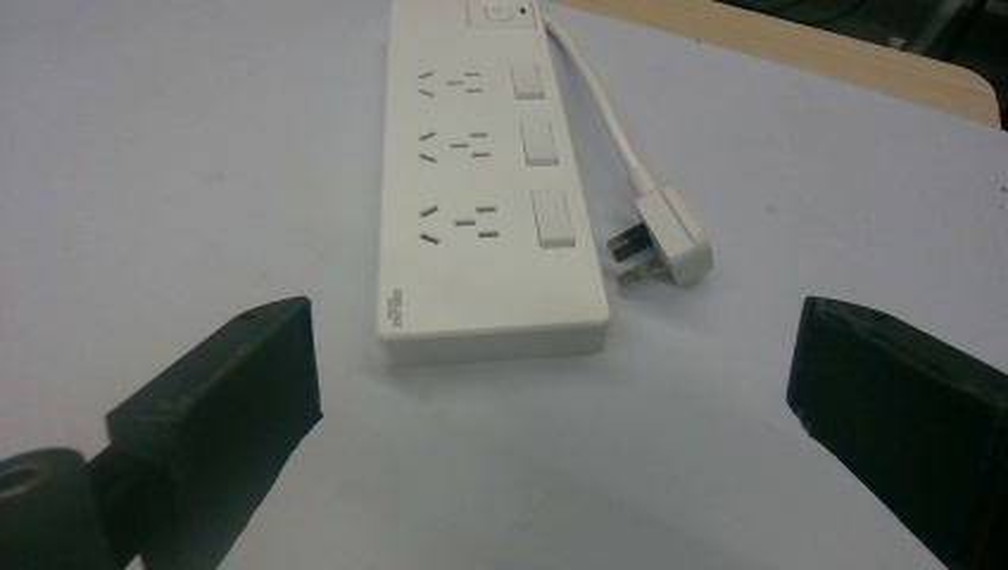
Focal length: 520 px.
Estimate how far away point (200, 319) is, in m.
0.211
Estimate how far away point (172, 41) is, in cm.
31.2
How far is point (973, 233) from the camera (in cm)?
24.3
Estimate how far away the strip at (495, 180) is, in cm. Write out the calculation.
Physical size ≈ 8.3 cm
Edge pixels: (383, 180), (578, 180)
Apparent size = 578 − 383 = 195 px
Distance from the camera = focal length × physical size / apparent size = 520 × 8.3 / 195 = 22.1 cm
